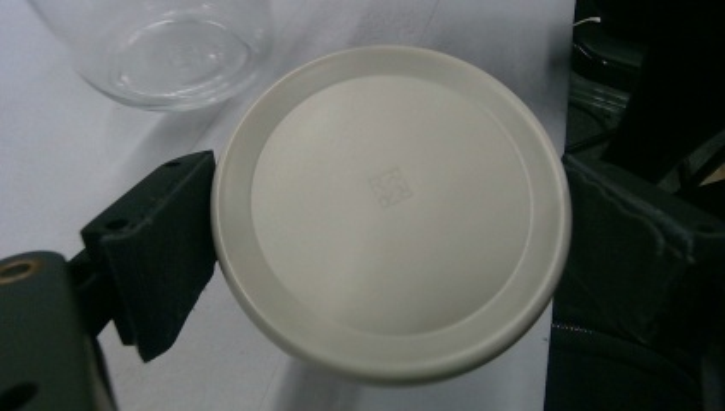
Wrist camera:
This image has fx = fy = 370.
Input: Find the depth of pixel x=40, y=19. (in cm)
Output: 24.5
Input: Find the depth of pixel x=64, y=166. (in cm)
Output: 19.1
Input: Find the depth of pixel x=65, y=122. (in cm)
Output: 20.5
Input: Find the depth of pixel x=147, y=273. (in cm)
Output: 6.5
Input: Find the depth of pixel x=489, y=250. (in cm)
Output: 7.9
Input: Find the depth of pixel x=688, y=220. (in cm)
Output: 6.5
